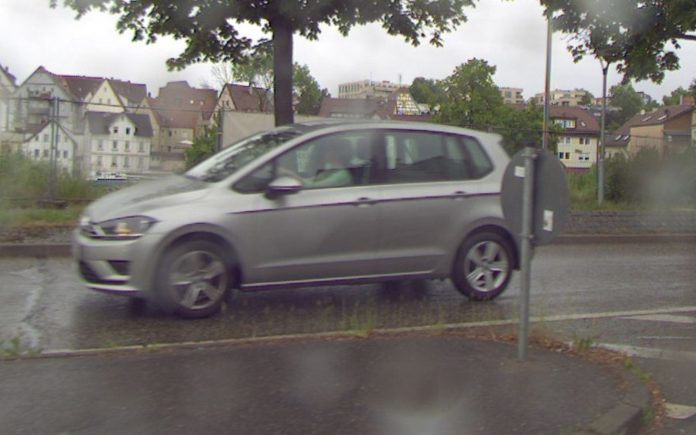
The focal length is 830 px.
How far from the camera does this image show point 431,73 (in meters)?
78.5

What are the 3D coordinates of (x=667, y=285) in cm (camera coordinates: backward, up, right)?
(-858, -64, 322)

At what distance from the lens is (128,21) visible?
12.5 m

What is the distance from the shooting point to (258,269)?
270 inches

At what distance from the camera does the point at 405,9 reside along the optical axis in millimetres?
12112

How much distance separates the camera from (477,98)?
248 feet

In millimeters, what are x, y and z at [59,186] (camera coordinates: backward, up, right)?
(-16360, 594, -5711)

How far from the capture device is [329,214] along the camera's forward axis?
700 centimetres

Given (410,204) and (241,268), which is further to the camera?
(410,204)

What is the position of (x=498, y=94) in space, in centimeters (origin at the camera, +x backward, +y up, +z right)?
(-7687, 1103, 1396)

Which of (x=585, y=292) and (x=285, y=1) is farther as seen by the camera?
(x=285, y=1)

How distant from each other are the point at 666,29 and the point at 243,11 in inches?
347

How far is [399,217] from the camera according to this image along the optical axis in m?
7.26

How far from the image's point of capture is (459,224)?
755 centimetres

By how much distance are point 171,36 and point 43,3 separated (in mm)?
2697

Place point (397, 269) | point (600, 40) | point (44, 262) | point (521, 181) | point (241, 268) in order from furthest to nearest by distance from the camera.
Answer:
1. point (600, 40)
2. point (44, 262)
3. point (397, 269)
4. point (241, 268)
5. point (521, 181)

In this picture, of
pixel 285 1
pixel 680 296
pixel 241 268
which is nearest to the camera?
pixel 241 268

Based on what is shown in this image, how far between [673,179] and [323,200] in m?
11.7

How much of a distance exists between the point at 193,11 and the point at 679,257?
23.1 feet

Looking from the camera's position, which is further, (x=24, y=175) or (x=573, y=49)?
(x=573, y=49)

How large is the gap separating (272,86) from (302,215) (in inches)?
222

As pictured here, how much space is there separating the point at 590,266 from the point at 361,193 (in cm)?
291

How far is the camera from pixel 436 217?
7.44m
